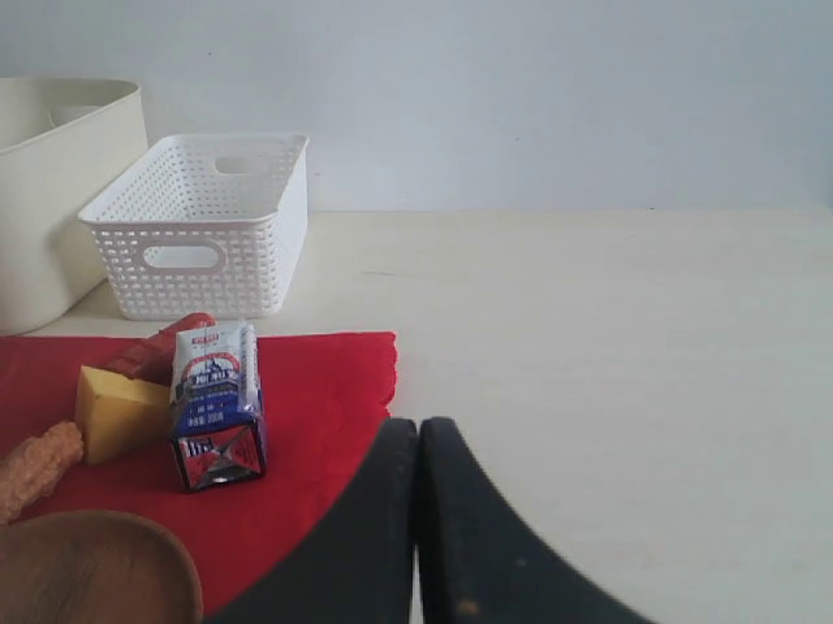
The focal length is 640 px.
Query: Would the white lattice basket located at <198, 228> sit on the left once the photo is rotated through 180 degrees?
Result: no
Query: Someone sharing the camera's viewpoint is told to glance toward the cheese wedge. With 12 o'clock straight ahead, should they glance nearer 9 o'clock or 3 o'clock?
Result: 9 o'clock
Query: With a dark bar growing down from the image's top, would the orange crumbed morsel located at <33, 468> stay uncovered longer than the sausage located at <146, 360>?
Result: yes
